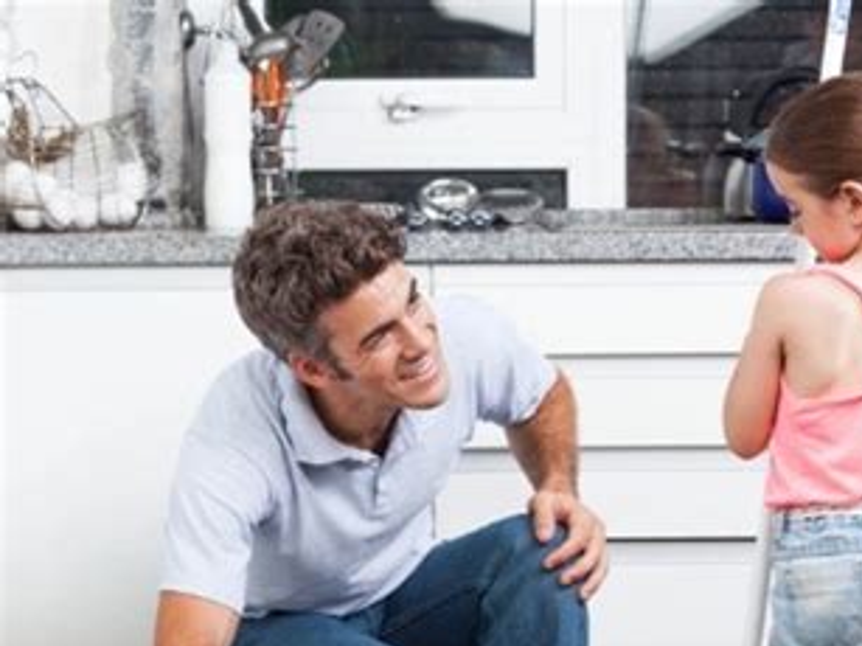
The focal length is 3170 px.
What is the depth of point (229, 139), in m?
4.434
